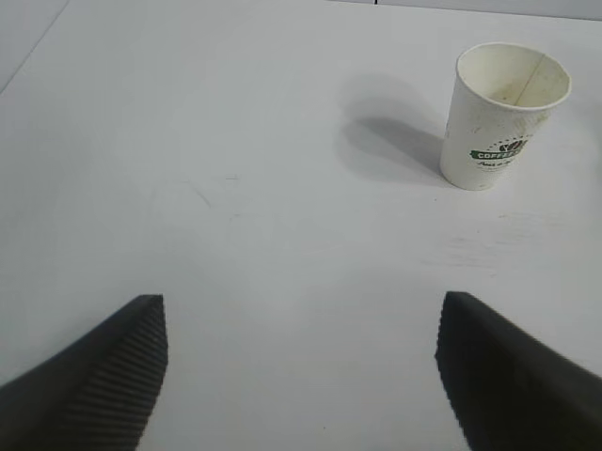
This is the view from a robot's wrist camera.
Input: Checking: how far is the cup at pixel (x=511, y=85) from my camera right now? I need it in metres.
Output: Estimated at 0.429 metres.
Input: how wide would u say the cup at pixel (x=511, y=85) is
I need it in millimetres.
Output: I'd say 78 millimetres.
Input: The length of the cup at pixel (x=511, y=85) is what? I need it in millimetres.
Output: I'd say 128 millimetres.
